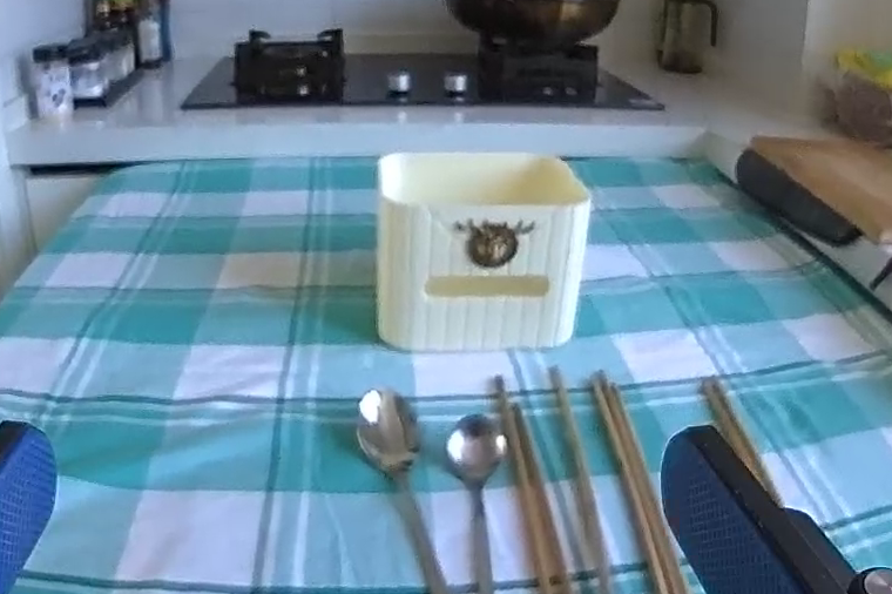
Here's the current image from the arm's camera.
Please say whether the cream utensil holder at column 480, row 234 is narrow enough for gripper fingers that open to 40 cm. Answer yes or no.
Answer: Yes
Down or up: in the picture, where is the cream utensil holder at column 480, row 234 compared with the large steel spoon at column 390, row 434?
Answer: Up
In the image, should the cream utensil holder at column 480, row 234 move up or down to reach the smaller spoon at column 474, row 451?
Answer: Down
